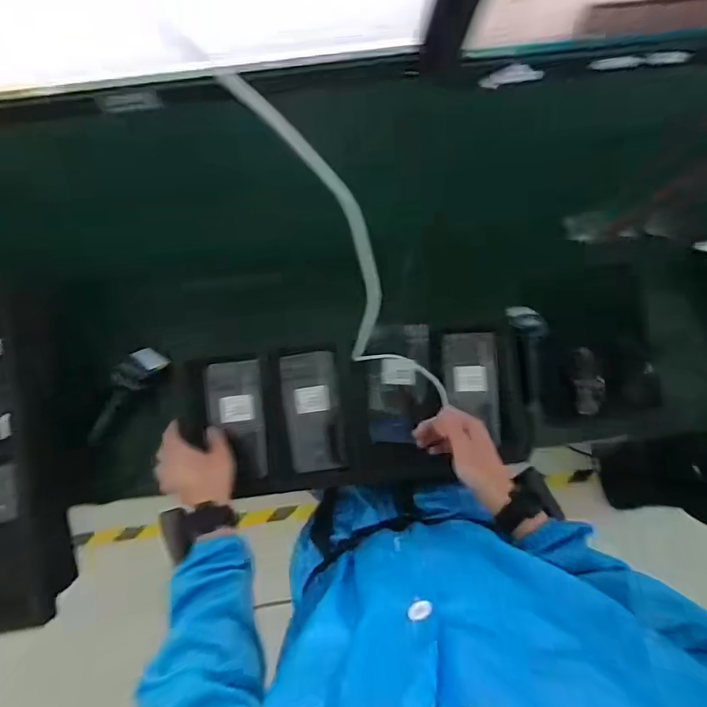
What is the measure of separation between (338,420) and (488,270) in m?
0.423

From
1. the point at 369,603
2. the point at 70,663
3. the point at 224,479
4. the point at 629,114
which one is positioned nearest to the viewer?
the point at 369,603

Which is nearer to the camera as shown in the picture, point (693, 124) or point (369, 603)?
point (369, 603)

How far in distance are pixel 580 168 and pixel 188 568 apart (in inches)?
31.30

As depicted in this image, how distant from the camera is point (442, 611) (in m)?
0.356

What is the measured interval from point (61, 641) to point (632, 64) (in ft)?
8.488

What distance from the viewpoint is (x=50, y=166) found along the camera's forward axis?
68.4 centimetres

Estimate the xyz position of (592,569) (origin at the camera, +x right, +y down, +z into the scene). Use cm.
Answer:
(22.7, 20.5, 42.5)

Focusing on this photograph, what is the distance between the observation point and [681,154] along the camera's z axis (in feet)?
2.128

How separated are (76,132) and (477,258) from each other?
69.8cm

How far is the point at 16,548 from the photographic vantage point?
60.1 centimetres

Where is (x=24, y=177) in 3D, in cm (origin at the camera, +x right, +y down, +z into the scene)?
(-48.8, -26.2, 66.5)

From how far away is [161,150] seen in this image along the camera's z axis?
78.2 centimetres

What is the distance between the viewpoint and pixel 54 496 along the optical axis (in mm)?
659

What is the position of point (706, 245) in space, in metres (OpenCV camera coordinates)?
(0.573, -0.176, 0.726)

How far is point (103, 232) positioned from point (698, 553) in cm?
127.3

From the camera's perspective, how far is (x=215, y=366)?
0.647m

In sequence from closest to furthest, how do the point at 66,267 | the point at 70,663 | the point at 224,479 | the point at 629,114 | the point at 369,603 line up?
the point at 369,603
the point at 224,479
the point at 629,114
the point at 66,267
the point at 70,663

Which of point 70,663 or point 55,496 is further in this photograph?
point 70,663

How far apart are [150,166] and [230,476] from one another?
22.36 inches

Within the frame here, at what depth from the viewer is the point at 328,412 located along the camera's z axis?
0.659m

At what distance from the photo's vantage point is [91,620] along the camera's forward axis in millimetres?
1997

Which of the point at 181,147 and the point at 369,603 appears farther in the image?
the point at 181,147
